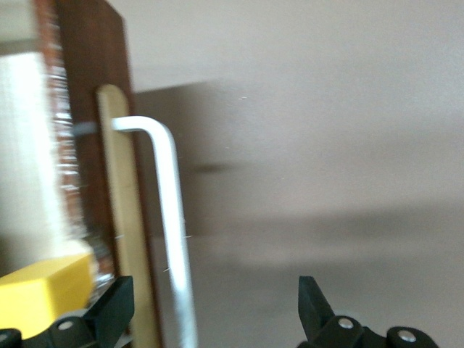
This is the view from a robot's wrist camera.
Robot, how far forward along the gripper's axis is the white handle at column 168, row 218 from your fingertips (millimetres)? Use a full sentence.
In the pointing direction, the distance still to close between the jaws and the white handle at column 168, row 218 is 14 mm.

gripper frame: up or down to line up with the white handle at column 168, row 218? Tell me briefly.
It's up in the gripper's frame.

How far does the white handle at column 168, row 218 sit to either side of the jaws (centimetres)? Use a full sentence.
Seen from the wrist camera, the white handle at column 168, row 218 is offset from the fingertips by 3.1 cm to the left.

